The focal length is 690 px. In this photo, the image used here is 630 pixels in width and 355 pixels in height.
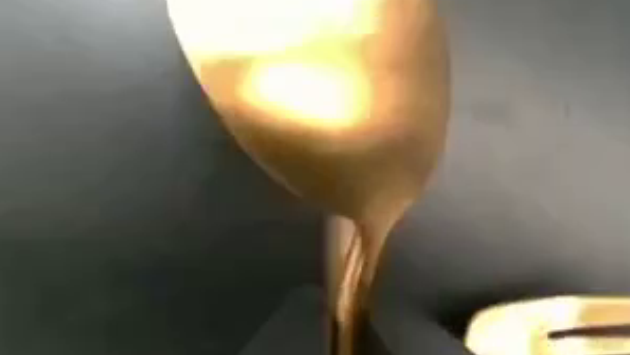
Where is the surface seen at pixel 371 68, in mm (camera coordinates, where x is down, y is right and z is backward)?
(-19, 10, -122)

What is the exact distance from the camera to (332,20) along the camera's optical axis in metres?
0.121

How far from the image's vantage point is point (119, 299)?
0.409 feet

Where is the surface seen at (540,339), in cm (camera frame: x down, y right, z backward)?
(3.2, 4.5, -13.9)

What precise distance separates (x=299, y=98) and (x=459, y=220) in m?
0.041

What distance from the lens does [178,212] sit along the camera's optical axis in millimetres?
126

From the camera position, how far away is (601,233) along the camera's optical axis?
5.56 inches

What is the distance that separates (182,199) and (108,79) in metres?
0.026

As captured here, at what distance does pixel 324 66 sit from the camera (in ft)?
0.397

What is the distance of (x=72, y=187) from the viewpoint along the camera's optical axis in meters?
0.122

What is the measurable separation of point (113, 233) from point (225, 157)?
0.025 metres

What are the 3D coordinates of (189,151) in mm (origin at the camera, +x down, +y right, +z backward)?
(-5, -23, -126)

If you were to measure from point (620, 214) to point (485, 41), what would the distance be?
4.5 cm

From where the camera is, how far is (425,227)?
0.442ft

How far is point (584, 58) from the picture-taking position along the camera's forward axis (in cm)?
13.8

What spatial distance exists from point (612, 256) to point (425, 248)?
0.039m

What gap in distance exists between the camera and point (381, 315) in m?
0.094

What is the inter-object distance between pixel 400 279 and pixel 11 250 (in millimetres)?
73
